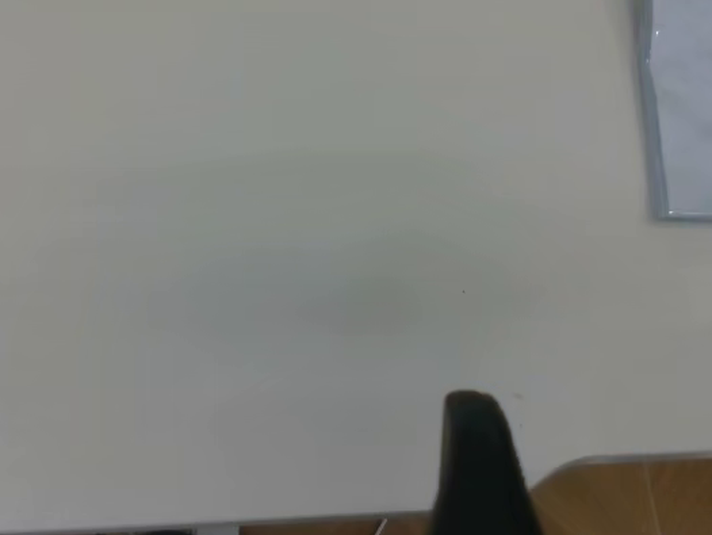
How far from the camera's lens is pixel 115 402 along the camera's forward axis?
0.476 meters

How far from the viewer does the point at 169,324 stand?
49.7 cm

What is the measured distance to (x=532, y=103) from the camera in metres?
0.564

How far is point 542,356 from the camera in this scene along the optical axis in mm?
489

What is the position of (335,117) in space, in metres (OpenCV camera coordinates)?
(-0.014, -0.102, 0.561)

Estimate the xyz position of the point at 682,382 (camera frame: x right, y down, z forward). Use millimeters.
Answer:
(187, 66, 483)

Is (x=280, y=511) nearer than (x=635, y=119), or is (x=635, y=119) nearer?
(x=280, y=511)

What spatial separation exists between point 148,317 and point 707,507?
111.0 cm

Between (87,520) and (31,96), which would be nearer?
(87,520)

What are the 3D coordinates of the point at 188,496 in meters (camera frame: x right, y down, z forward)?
(-0.091, 0.125, 0.455)

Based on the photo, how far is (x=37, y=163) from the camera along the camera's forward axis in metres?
0.544

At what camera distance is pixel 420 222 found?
526 mm

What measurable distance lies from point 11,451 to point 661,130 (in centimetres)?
44.6

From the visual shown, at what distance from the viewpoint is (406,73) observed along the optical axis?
575 millimetres

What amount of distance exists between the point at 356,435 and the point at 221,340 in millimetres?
98

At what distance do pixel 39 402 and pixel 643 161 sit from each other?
1.317 feet

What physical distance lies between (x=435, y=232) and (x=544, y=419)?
132 mm

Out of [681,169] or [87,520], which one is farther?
[681,169]

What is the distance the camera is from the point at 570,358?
0.489 m

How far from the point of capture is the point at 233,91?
0.569 meters

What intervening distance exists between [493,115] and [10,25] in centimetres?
34.9
